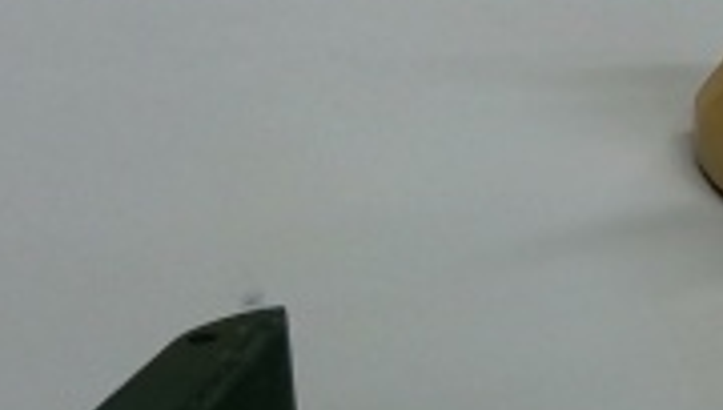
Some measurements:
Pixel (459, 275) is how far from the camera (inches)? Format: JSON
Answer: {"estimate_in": 10.0}
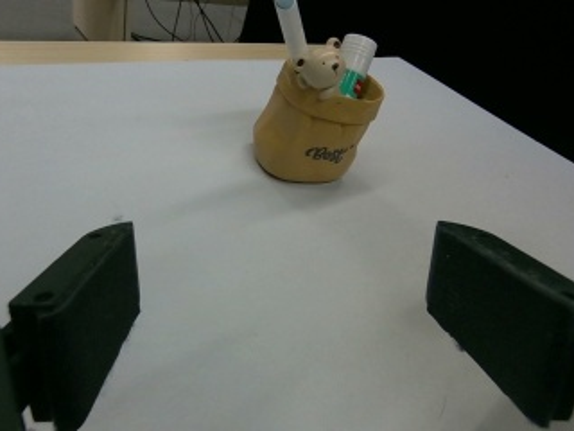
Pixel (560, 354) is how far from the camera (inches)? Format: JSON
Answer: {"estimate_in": 2.7}
